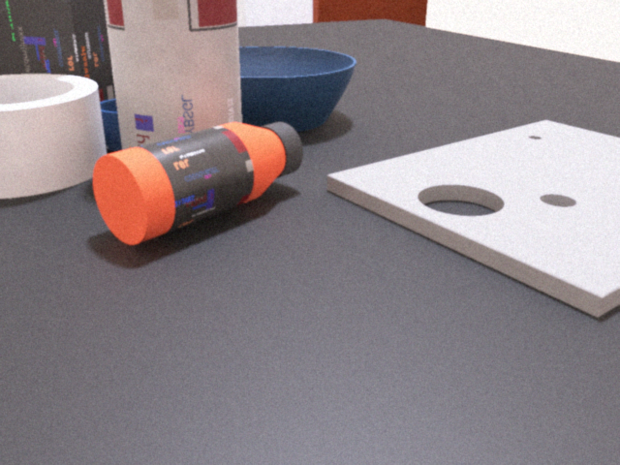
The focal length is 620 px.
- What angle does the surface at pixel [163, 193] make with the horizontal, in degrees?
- 73°
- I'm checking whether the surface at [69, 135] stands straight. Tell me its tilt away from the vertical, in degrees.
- 0°
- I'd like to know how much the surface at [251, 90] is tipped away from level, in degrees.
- 70°
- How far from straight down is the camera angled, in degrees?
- 65°
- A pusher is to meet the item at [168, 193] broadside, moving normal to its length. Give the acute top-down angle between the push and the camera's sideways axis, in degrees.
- 41°
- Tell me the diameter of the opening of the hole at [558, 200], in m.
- 0.018m
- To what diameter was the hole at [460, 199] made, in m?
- 0.044m
